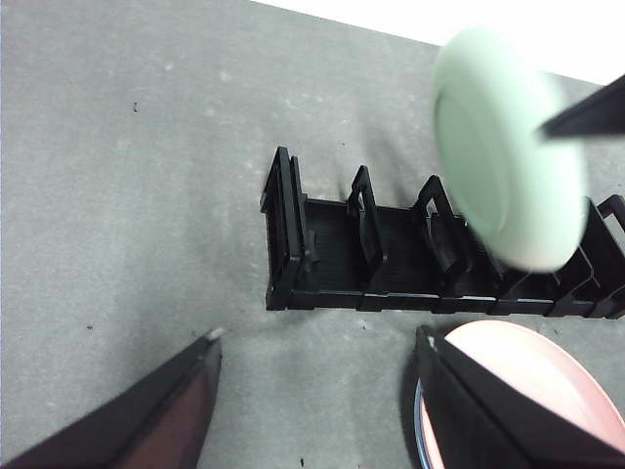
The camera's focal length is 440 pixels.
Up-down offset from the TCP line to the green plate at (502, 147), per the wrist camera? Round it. Just 1 in up.
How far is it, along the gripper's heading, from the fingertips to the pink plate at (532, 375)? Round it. The pink plate at (532, 375) is 9 in ahead.
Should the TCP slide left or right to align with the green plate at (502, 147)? Should be right.
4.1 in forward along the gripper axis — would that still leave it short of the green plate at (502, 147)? Yes
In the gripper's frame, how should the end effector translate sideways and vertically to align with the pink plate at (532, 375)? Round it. Go 8 in right and 8 in down.
